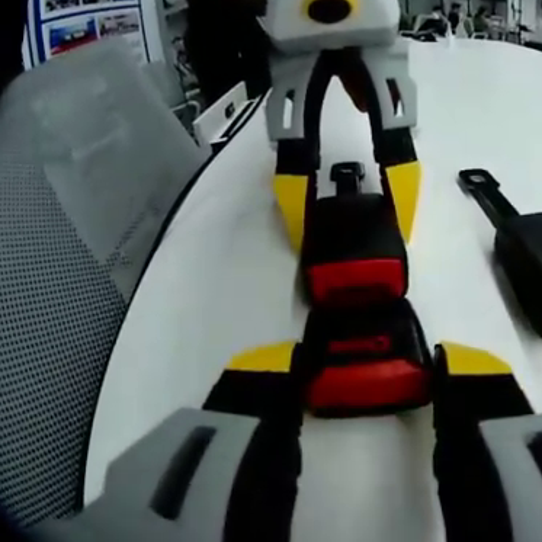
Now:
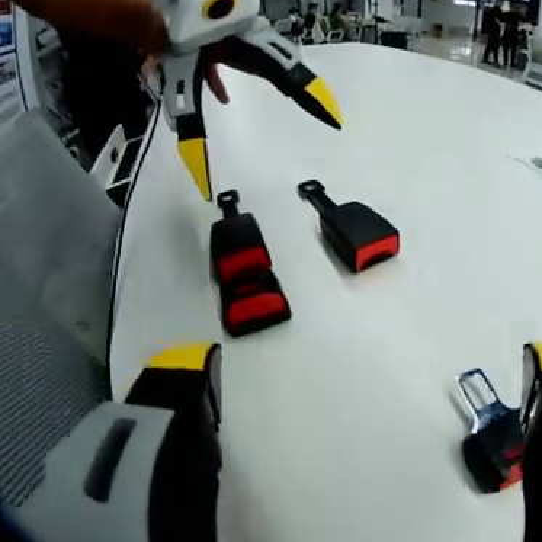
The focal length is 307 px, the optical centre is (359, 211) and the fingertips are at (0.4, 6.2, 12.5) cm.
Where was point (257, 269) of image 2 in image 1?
[381, 296]
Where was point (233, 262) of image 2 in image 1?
[337, 273]
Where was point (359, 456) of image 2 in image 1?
out of view
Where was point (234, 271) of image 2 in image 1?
[337, 288]
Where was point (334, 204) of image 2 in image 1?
[516, 210]
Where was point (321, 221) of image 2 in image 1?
[498, 235]
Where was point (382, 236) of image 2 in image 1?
out of view
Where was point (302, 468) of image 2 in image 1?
out of view
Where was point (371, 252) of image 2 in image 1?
out of view
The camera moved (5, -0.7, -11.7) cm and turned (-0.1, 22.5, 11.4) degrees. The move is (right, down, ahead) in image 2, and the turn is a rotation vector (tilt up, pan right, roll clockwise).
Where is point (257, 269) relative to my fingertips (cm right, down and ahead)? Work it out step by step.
Match in image 1: (381, 296)
Lens distortion: small
Corrected for the turn = (381, 296) rotated by (0.1, -22.5, -11.4) degrees = (275, 305)
Shift in y = 305 - 269 = 36 px
Pixels from centre = 305 - 211 = 94 px
Depth = (focal length * move down - pixels from centre * move ahead) / shift = (307 * (-0.7) - 94 * (-11.7)) / 36 = (-214.9 - (-1099.8)) / 36 = 884.9 / 36 = 24.6 cm
Right of the camera ~ -8.6 cm
Down from the camera ~ 4.9 cm
Offset = (right, down, depth) - fingertips = (-8.6, 4.9, 24.6) - (0.4, 6.2, 12.5) = (-9.0, -1.3, 12.1) cm
Is that point where the fingertips would close? no
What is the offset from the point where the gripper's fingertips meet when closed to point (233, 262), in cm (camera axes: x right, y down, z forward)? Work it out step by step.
Match in image 1: (337, 273)
Lens distortion: small
Corrected for the turn = (337, 273) rotated by (0.1, -22.5, -11.4) degrees = (221, 295)
Shift in y = 295 - 262 = 33 px
Pixels from centre = 295 - 211 = 84 px
Depth = (focal length * move down - pixels from centre * move ahead) / shift = (307 * (-0.7) - 84 * (-11.7)) / 33 = (-214.9 - (-982.8)) / 33 = 767.9 / 33 = 23.3 cm
Right of the camera ~ -10.3 cm
Down from the camera ~ 4.1 cm
Offset = (right, down, depth) - fingertips = (-10.3, 4.1, 23.3) - (0.4, 6.2, 12.5) = (-10.7, -2.1, 10.8) cm
Is that point where the fingertips would close? no
